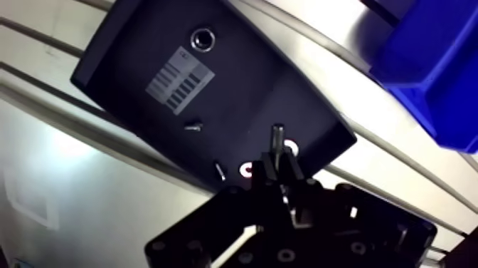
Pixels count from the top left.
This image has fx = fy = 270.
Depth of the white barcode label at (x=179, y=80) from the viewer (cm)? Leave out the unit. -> 21.5
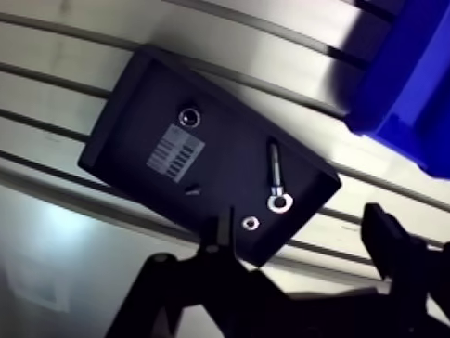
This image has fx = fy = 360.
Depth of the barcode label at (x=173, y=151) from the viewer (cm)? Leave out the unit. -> 32.3
